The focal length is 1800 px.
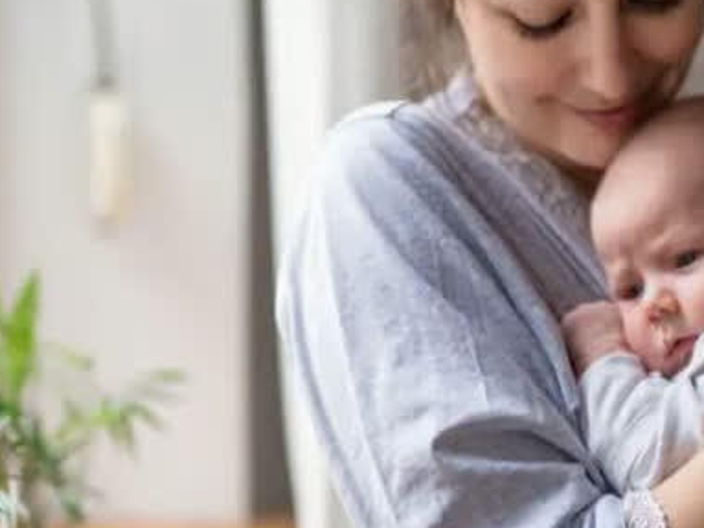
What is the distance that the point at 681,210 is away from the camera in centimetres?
123

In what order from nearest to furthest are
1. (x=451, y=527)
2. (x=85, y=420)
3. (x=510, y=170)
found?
(x=451, y=527) < (x=510, y=170) < (x=85, y=420)

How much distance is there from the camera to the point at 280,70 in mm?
2018

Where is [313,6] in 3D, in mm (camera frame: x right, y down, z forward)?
(-40, -268, 1874)

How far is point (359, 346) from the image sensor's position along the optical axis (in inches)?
46.8

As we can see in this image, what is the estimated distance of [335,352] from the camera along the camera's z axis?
1207 mm

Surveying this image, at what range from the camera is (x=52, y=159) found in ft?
7.66

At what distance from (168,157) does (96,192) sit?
10cm

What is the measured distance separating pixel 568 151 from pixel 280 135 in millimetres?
752

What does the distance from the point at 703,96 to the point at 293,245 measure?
321 millimetres

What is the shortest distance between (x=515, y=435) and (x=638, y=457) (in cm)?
9

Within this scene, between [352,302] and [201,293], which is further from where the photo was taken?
[201,293]

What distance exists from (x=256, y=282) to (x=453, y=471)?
1258 mm

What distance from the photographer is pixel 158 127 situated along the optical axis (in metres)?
2.32

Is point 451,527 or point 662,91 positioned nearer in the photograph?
point 451,527

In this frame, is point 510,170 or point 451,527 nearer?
point 451,527

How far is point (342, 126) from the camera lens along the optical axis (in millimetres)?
1344

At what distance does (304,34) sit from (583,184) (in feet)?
1.92

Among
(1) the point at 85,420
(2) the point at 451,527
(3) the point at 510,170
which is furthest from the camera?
(1) the point at 85,420

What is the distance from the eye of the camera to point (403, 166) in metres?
1.28

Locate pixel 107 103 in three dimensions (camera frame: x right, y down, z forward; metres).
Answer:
(-0.31, -0.20, 2.28)

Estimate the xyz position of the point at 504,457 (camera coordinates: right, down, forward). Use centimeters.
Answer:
(10, 12, 114)

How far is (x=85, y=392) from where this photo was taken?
2270 millimetres
